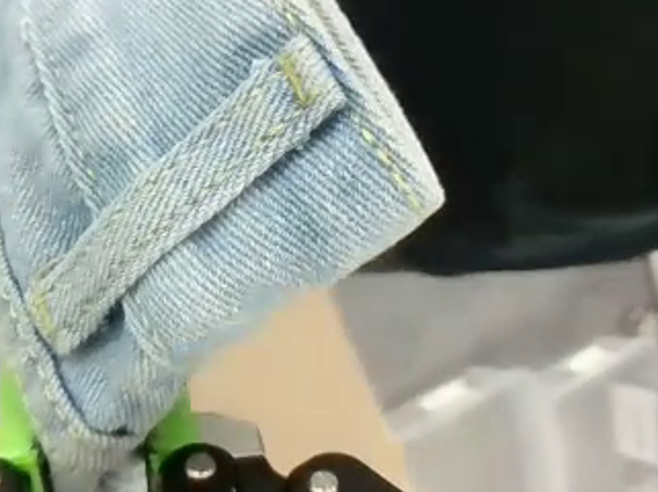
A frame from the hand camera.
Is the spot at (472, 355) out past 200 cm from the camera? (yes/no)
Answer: no
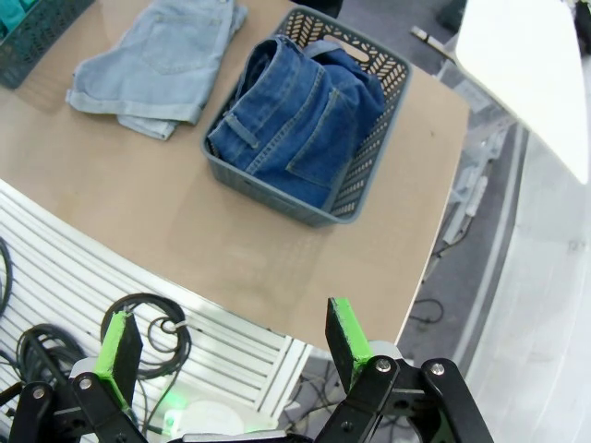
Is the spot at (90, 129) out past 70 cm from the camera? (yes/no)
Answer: no
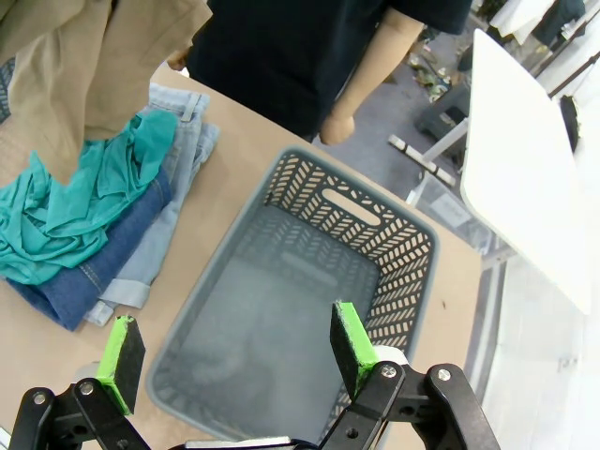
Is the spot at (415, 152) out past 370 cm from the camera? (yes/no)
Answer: no
